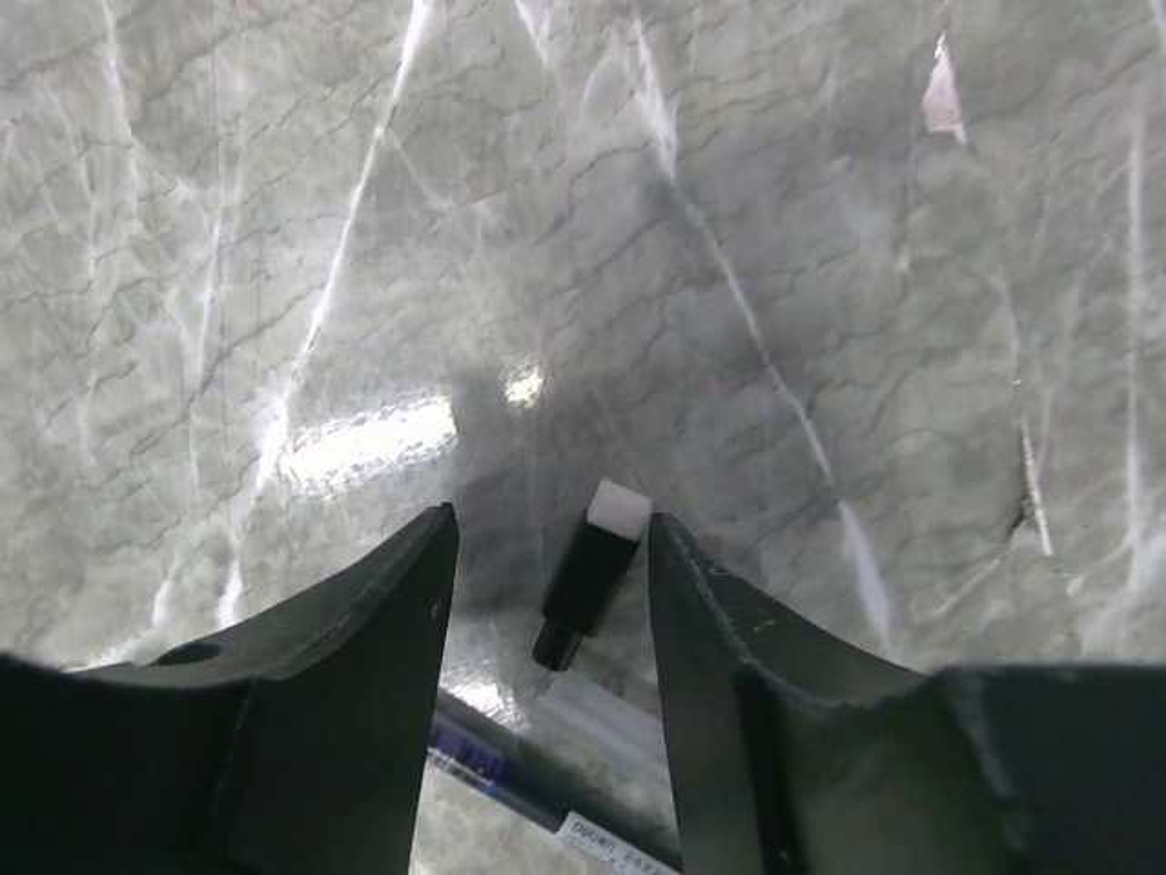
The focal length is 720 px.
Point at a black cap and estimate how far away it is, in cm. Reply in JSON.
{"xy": [593, 569], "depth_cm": 15.3}
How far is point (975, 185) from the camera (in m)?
0.147
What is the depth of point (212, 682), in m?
0.058
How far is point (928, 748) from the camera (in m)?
0.036
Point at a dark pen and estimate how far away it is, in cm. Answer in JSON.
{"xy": [509, 775], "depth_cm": 15.9}
